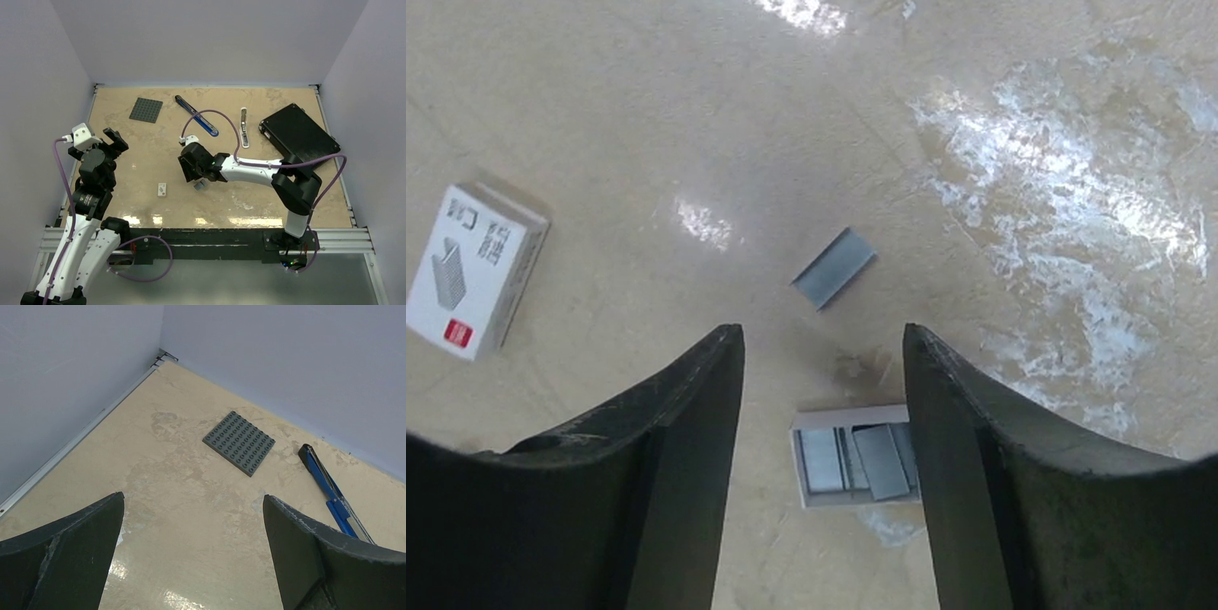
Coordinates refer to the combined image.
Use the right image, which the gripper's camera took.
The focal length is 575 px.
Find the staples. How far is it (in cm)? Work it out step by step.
Position in the image: (834, 268)
Opposite edges: (806, 297), (863, 240)
Apparent size = √((863 - 806)² + (297 - 240)²) = 81 px
Real size ≈ 2.7 cm
Distance from the camera = focal length × real size / apparent size = 575 × 2.7 / 81 = 19.2 cm
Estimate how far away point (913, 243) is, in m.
0.184
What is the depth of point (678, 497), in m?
0.086
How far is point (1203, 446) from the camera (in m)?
0.184
